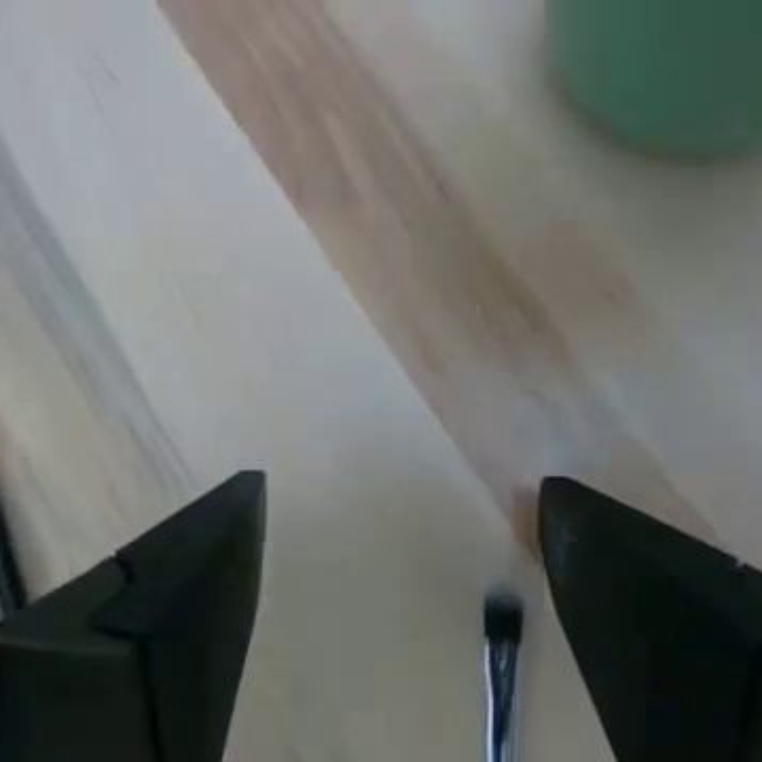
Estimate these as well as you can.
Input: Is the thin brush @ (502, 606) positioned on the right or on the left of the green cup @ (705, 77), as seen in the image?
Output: left
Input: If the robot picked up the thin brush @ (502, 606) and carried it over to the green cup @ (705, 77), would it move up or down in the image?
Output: up
